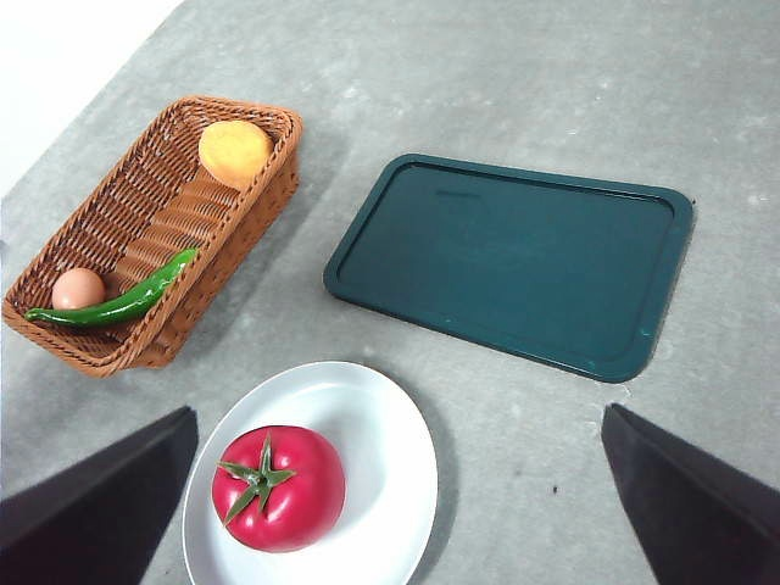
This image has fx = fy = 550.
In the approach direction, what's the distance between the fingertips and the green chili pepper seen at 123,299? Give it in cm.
35.5
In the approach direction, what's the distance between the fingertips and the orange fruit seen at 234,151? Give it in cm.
41.9
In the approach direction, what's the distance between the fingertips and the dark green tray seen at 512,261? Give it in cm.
30.6
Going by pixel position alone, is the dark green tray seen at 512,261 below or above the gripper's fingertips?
Above.
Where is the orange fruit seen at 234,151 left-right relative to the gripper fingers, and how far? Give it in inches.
6.0 to the left
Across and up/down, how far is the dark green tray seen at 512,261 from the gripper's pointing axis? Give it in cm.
8.8 to the right, 6.2 down
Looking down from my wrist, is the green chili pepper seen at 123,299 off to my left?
Yes.
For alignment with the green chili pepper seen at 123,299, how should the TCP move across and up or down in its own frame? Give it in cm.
24.7 to the left, 11.4 down
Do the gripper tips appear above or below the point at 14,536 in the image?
Above.
